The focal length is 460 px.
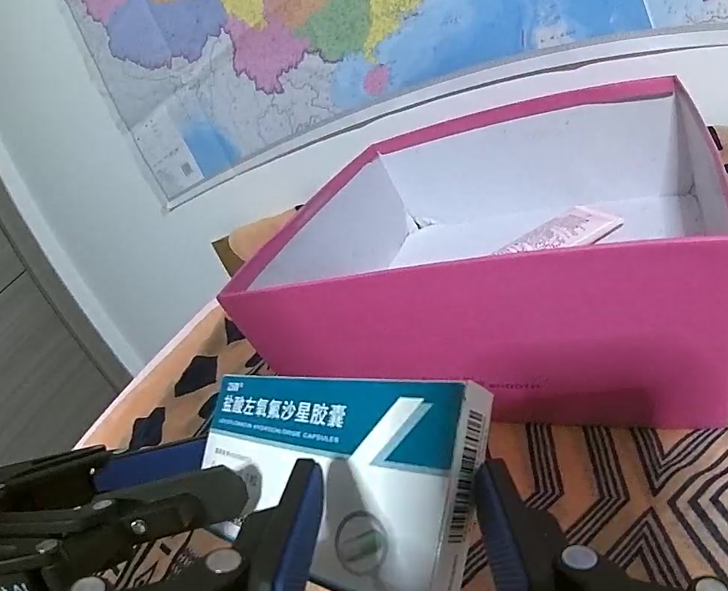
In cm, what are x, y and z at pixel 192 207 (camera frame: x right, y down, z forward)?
(-29.0, -15.5, 74.2)

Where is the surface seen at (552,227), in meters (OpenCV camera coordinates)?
(0.138, -0.053, 0.322)

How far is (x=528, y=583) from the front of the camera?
6.5cm

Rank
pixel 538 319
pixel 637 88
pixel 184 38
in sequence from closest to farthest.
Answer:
pixel 538 319
pixel 637 88
pixel 184 38

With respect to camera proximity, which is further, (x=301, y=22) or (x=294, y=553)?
(x=301, y=22)

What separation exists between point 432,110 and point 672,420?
0.37 metres

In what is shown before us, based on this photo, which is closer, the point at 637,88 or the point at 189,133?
the point at 637,88

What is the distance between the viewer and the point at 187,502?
129mm

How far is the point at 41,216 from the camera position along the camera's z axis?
1.18 meters

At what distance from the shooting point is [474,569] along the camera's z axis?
16.9cm

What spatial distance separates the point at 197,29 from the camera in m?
0.51

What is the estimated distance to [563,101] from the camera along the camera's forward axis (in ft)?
1.06

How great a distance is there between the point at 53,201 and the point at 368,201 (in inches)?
43.18

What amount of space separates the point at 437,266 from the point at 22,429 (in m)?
1.42

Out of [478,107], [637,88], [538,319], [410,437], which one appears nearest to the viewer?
[410,437]

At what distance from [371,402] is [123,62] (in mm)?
747

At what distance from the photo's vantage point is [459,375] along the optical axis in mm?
227

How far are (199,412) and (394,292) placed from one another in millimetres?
269

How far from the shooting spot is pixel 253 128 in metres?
0.57

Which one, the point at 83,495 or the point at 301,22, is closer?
the point at 83,495

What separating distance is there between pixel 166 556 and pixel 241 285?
0.19 meters

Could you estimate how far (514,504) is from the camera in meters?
0.09

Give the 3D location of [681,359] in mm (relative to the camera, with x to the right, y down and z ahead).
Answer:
(128, 22, 154)
